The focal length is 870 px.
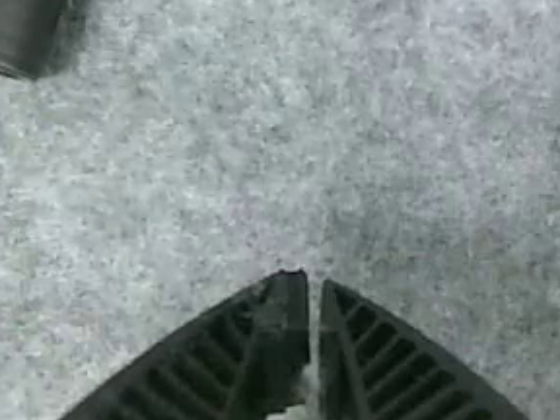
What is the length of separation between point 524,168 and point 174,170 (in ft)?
0.185

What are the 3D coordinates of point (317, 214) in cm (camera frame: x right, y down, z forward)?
(0.6, 0.1, 14.1)

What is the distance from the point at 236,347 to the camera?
118 mm

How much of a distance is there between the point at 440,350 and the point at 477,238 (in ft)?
0.101

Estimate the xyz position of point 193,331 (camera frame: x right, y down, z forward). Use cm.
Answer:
(-1.1, 1.5, 11.5)

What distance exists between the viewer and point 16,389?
146mm

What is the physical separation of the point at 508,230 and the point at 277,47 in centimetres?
4.8

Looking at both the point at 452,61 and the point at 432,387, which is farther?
the point at 452,61

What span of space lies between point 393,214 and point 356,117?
1.7 centimetres

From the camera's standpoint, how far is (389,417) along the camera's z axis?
0.342 feet

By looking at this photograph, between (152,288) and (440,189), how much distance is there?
0.159ft

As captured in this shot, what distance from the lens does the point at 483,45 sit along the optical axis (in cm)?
13.8

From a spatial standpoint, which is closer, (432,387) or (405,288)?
(432,387)

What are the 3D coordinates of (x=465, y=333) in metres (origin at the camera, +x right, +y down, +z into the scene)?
(0.029, 0.019, 0.137)

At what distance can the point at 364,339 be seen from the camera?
11.7 centimetres

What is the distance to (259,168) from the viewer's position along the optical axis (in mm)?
142

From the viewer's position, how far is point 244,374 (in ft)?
0.358

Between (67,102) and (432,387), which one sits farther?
(67,102)

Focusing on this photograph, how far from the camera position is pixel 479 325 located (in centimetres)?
13.7

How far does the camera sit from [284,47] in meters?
0.143
